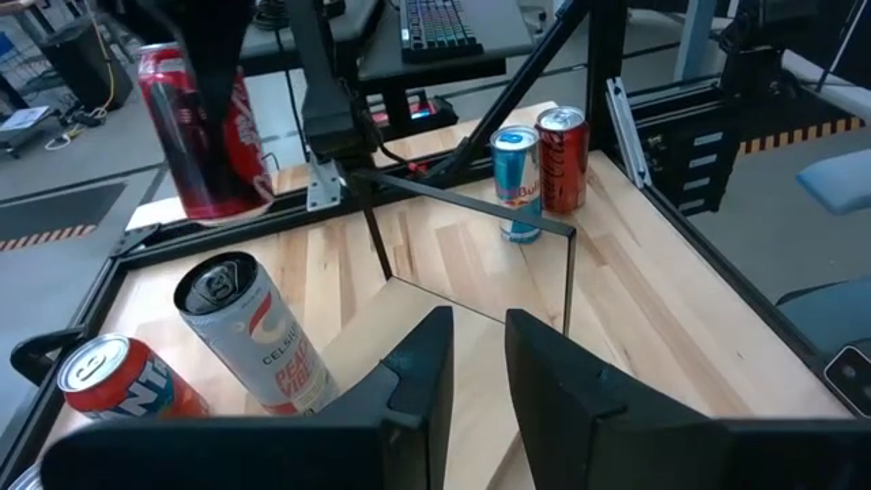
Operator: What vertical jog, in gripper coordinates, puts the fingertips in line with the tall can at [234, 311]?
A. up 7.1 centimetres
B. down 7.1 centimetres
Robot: B
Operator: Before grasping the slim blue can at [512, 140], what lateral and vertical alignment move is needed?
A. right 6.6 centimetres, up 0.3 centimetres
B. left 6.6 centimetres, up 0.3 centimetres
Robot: A
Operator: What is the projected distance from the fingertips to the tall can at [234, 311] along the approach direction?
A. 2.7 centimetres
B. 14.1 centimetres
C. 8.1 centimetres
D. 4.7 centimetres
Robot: B
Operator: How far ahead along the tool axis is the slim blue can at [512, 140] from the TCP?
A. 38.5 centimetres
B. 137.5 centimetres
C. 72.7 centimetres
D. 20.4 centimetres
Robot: A
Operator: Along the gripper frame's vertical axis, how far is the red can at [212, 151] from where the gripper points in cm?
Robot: Up 1.5 centimetres
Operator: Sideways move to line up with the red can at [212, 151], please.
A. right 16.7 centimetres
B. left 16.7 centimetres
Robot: B
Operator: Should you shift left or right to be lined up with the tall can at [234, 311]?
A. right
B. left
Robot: B
